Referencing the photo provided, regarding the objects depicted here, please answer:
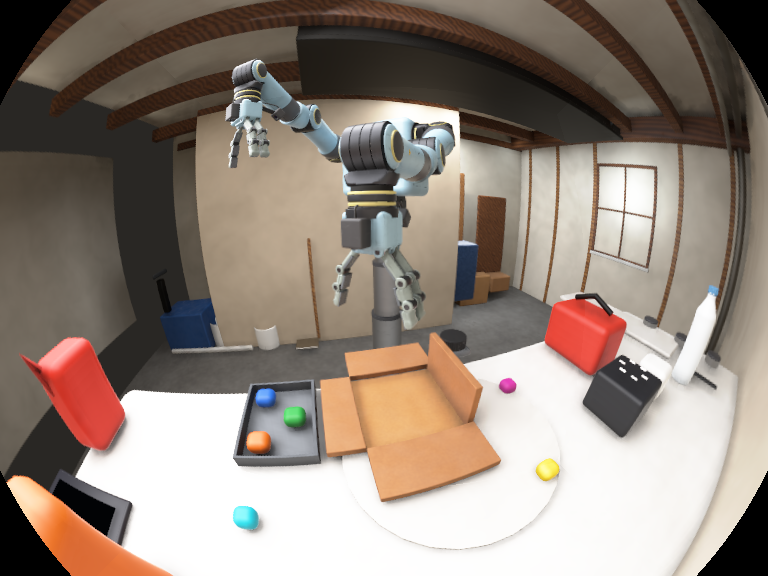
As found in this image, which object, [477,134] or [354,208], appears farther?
[477,134]

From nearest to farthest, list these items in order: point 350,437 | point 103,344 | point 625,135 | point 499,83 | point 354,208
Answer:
1. point 354,208
2. point 350,437
3. point 499,83
4. point 625,135
5. point 103,344

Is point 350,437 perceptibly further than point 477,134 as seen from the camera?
No

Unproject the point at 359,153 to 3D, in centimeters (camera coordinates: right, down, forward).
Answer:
(-2.9, -15.8, 27.2)

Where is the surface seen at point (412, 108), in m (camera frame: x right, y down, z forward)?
(0.259, -1.630, 1.922)

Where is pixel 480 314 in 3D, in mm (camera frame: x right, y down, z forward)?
(1182, 324, 2976)

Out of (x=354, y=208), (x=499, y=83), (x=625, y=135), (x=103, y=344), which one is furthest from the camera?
(x=103, y=344)

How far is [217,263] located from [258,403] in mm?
2043

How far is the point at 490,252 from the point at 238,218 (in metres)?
3.011

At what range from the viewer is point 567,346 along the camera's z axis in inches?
20.26

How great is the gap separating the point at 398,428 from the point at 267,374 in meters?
1.889

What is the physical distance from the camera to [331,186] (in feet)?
6.591

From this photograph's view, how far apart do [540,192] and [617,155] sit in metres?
1.376

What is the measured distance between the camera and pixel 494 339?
240.9cm

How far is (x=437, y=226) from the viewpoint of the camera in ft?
7.720

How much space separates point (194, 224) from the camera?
2493 mm

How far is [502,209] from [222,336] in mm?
3668

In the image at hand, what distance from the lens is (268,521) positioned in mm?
209

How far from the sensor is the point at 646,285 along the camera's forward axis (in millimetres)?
1639

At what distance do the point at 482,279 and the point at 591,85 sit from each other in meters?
2.593

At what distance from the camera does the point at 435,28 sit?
0.804 meters

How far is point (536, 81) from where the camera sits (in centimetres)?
108.8

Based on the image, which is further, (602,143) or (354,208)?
(602,143)
